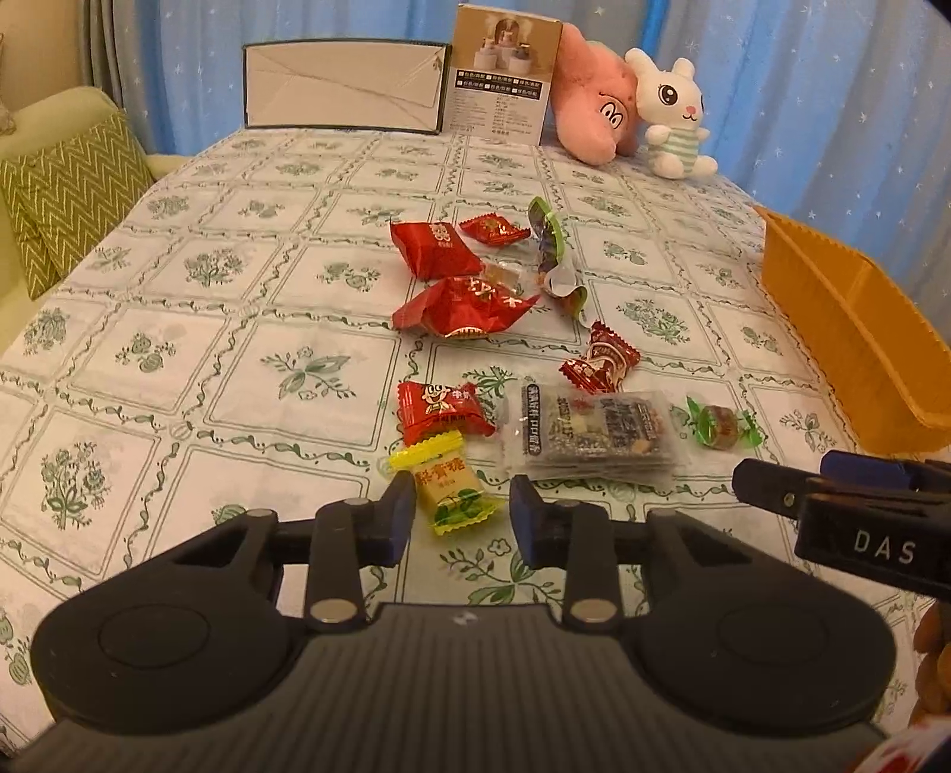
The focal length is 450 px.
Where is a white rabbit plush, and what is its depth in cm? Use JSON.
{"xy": [668, 97], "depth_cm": 44.2}
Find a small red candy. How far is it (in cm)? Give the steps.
Position in the image: (431, 409)
Endpoints: (397, 414), (480, 404)
Span in the image = √((480 − 397)² + (414 − 404)²) = 84 px
Real span ≈ 3.6 cm
Distance = focal length × real span / span in the image = 450 × 3.6 / 84 = 19.3 cm
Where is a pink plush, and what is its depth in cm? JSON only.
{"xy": [592, 84], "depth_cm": 47.4}
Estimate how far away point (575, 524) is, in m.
0.09
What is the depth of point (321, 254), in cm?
27.9
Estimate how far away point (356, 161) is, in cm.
40.0
